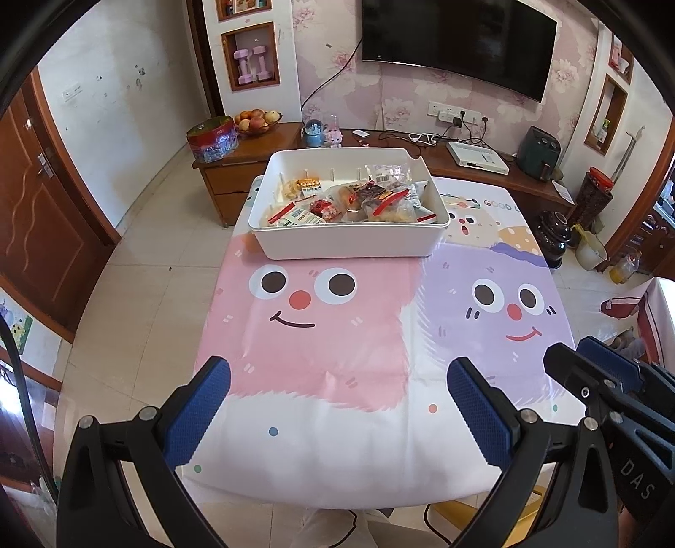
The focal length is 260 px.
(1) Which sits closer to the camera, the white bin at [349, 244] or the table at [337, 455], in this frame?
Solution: It looks like the table is nearer.
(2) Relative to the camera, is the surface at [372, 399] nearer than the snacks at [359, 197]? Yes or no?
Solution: Yes.
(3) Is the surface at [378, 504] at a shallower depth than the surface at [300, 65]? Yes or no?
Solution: Yes.
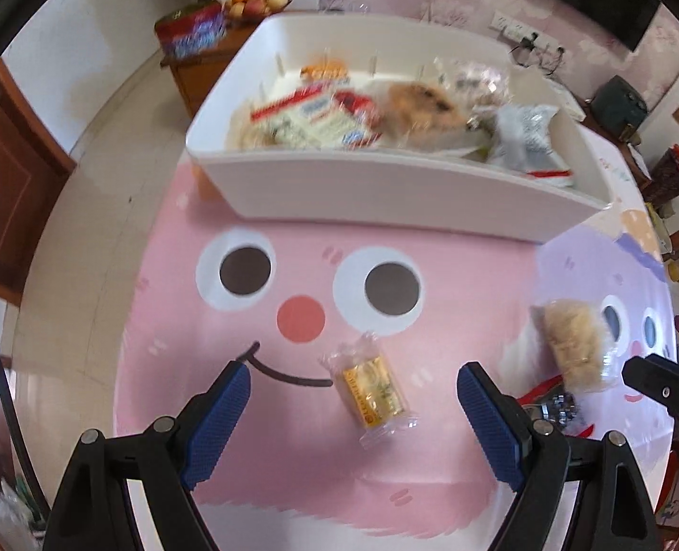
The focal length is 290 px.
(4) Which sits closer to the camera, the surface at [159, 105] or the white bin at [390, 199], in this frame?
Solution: It looks like the white bin at [390, 199] is nearer.
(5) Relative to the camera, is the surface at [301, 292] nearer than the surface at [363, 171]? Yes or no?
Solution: No.
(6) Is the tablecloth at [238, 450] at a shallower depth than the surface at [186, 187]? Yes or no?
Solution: Yes.
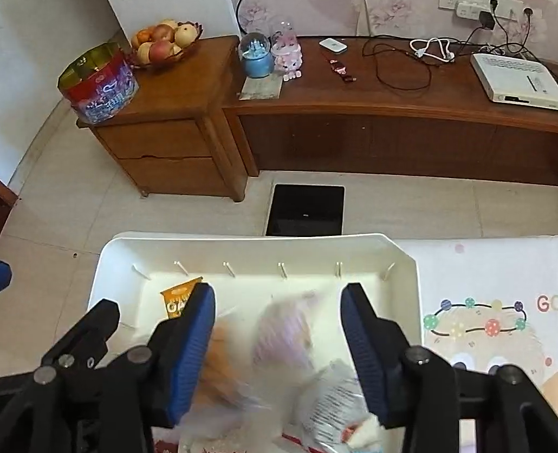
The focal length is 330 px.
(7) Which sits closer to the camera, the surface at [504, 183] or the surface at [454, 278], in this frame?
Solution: It looks like the surface at [454, 278] is nearer.
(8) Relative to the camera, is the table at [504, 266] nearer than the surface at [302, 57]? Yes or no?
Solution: Yes.
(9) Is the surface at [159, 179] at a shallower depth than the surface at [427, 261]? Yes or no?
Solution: No.
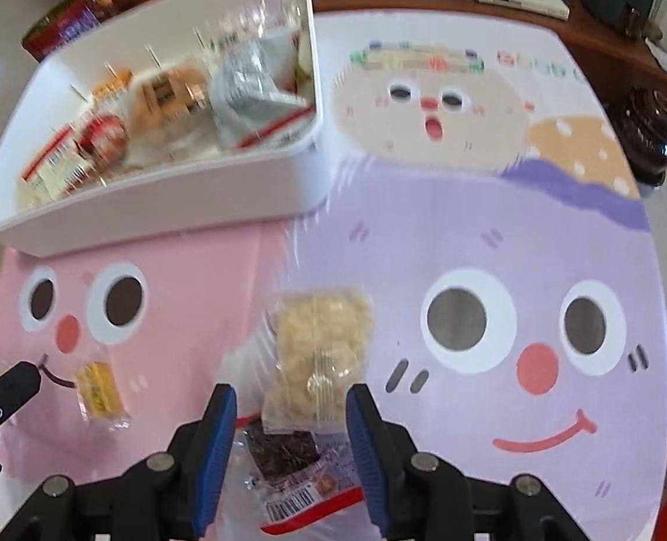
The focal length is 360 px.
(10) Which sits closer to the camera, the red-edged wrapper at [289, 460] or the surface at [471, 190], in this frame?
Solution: It looks like the red-edged wrapper at [289, 460] is nearer.
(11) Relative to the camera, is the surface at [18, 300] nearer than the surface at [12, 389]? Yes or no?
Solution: No.
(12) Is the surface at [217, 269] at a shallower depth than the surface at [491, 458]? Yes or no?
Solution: No.
